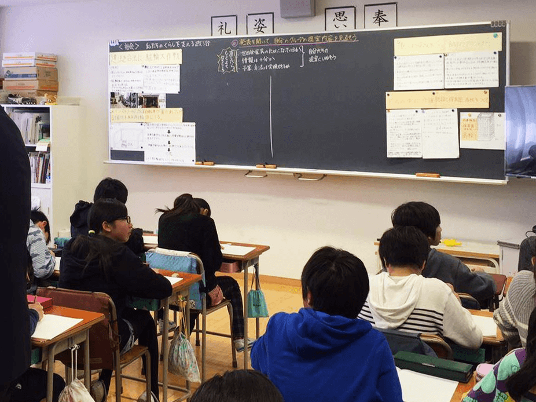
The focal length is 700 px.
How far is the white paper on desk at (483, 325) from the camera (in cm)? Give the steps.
Endpoints: (471, 315), (495, 337)
Physical span: about 13.2 cm
Span in the image = sqrt((495 - 471)^2 + (337 - 315)^2) = 33 px
Depth = focal length * physical span / span in the image = 700 * 13.2 / 33 = 280.0 cm
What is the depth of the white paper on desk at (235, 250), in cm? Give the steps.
Endpoints: (220, 245), (255, 248)
Physical span: about 22.5 cm
Span in the image = sqrt((255 - 220)^2 + (248 - 245)^2) = 35 px
Depth = focal length * physical span / span in the image = 700 * 22.5 / 35 = 450.0 cm
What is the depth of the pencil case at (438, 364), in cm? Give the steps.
Endpoints: (394, 357), (472, 374)
Physical span: about 25.6 cm
Span in the image = sqrt((472 - 394)^2 + (374 - 357)^2) = 80 px
Depth = focal length * physical span / span in the image = 700 * 25.6 / 80 = 224.0 cm
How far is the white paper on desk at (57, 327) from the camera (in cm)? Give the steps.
Endpoints: (31, 336), (82, 319)
Physical span: about 20.1 cm
Span in the image = sqrt((82 - 31)^2 + (336 - 319)^2) = 54 px
Depth = focal length * physical span / span in the image = 700 * 20.1 / 54 = 260.6 cm
